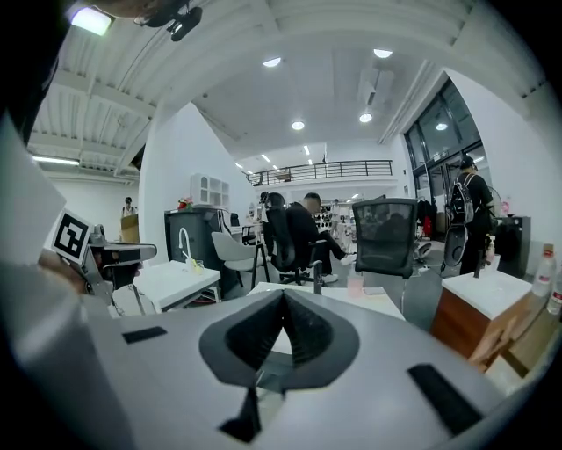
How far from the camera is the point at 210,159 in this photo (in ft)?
9.093

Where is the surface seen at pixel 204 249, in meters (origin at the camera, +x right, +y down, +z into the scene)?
(-0.805, 0.245, 1.201)

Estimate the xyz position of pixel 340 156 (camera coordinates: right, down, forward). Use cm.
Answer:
(262.8, -323.0, 552.2)

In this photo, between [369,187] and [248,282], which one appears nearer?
[248,282]

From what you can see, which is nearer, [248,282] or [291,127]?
[248,282]

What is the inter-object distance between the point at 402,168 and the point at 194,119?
6945 millimetres

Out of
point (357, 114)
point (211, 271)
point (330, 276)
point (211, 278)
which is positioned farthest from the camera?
point (357, 114)

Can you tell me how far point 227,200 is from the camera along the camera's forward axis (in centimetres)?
321.0

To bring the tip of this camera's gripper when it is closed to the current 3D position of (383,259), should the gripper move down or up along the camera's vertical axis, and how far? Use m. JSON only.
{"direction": "down", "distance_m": 0.227}

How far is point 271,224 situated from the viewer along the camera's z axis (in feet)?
4.744

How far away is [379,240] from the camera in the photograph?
2.972ft

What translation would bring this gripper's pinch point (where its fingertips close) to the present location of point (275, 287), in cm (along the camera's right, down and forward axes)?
(-4.2, 29.6, 58.4)

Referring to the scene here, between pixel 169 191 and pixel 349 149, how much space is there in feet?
22.320

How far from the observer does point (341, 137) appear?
17.391 feet

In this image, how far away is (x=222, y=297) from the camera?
1314 mm

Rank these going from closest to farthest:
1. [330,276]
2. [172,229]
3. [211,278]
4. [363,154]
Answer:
1. [211,278]
2. [172,229]
3. [330,276]
4. [363,154]

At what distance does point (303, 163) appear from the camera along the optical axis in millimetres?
6659

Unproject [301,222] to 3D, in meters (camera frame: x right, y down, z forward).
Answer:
(0.164, -0.019, 1.232)

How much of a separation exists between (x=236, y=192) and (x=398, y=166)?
634.8cm

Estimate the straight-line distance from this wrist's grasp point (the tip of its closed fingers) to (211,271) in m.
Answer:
0.985

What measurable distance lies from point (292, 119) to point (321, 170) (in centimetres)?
264.4

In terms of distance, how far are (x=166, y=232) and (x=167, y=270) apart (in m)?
0.583

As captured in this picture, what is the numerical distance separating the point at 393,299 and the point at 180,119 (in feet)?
14.473

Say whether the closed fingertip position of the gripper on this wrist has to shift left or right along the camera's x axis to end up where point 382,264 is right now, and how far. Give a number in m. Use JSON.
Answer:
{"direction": "right", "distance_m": 0.791}

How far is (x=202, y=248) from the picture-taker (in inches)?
46.74

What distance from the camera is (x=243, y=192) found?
13.804 feet

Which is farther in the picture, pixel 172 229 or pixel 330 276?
pixel 330 276
